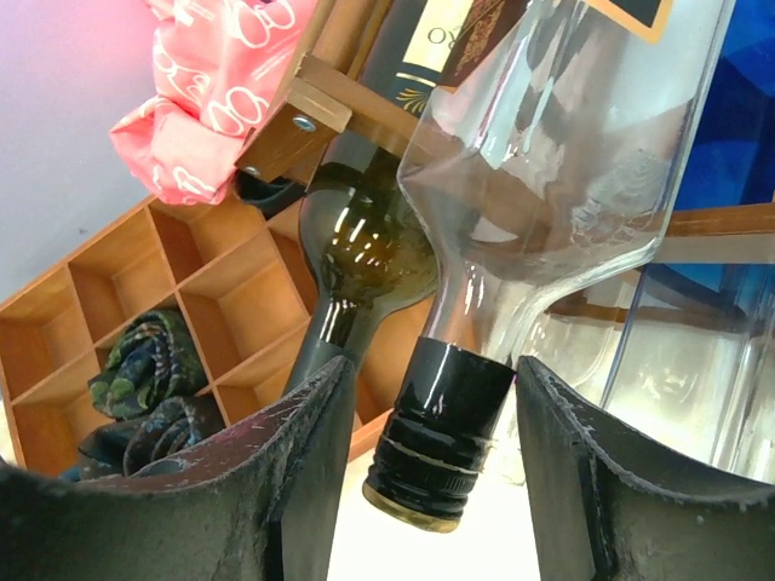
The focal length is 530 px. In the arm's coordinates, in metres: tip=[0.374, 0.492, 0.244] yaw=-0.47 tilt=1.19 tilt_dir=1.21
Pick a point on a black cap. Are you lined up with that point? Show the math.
Black cap: at (432, 444)
Going straight down, the gripper lands at: (435, 366)
Offset right in the picture ≈ 0.002 m
Offset up in the picture ≈ -0.021 m
Picture right, in the arm's axes = (cos(yaw), sin(yaw)) = (cos(-0.47), sin(-0.47)) = (0.892, -0.453)
Picture up, in the arm's axes = (-sin(yaw), cos(yaw)) = (0.453, 0.892)
Move = offset right · picture right + offset up · picture up = 0.002 · (0.892, -0.453) + (-0.021) · (0.453, 0.892) = (-0.008, -0.020) m
Goal = tip + move = (0.374, 0.492) + (-0.008, -0.020) = (0.366, 0.472) m
Distance to move = √((-0.008)² + (-0.020)²) = 0.022 m
Lined up (within 0.02 m)? 0.022 ≥ 0.02, so no
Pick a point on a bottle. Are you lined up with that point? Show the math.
Bottle: at (368, 254)
Going straight down, the gripper lands at: (435, 366)
Offset right in the picture ≈ -0.043 m
Offset up in the picture ≈ 0.057 m
Picture right, in the arm's axes = (cos(yaw), sin(yaw)) = (cos(-0.47), sin(-0.47)) = (0.892, -0.453)
Picture up, in the arm's axes = (-sin(yaw), cos(yaw)) = (0.453, 0.892)
Move = offset right · picture right + offset up · picture up = -0.043 · (0.892, -0.453) + 0.057 · (0.453, 0.892) = (-0.013, 0.070) m
Goal = tip + move = (0.374, 0.492) + (-0.013, 0.070) = (0.361, 0.562) m
Distance to move = √((-0.013)² + 0.070²) = 0.071 m
Lined up (within 0.02 m)? 0.071 ≥ 0.02, so no
